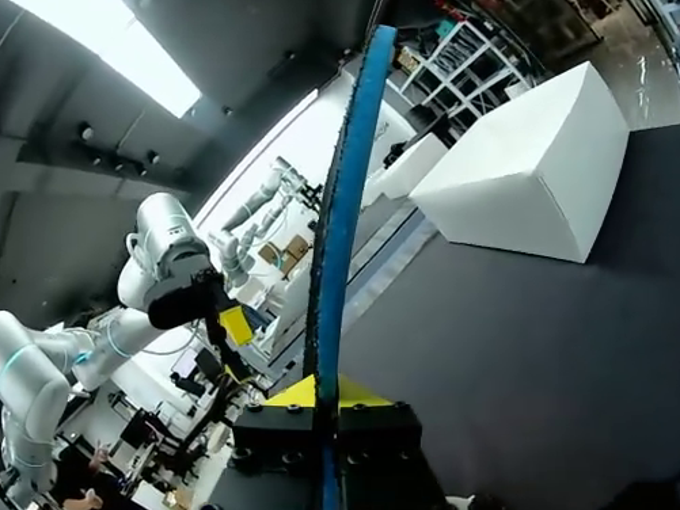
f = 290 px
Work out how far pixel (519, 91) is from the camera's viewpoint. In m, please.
The depth is 2.356 m.
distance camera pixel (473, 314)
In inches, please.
Approximately 15.0 in.
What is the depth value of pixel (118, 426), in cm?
About 395.1 cm.
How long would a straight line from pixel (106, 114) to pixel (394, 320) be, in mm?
3161 mm or so.
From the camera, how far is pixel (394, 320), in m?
I'd say 0.567 m.
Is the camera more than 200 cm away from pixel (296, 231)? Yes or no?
yes
